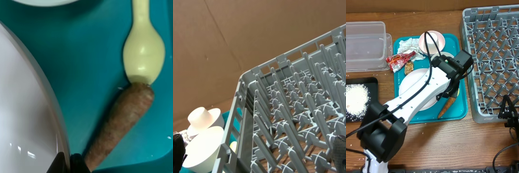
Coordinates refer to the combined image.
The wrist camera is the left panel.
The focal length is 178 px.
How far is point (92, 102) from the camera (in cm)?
17.4
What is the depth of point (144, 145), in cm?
18.4
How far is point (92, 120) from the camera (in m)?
0.180
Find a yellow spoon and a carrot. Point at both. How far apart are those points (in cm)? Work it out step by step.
Yellow spoon: at (144, 49), depth ≈ 14.5 cm
Carrot: at (120, 128), depth ≈ 15.5 cm
Offset across the image ≈ 6.9 cm
Depth offset = 15.5 - 14.5 = 1.0 cm
Distance = sqrt(offset across the image^2 + depth offset^2) = sqrt(6.9^2 + 1.0^2) = 7.0 cm
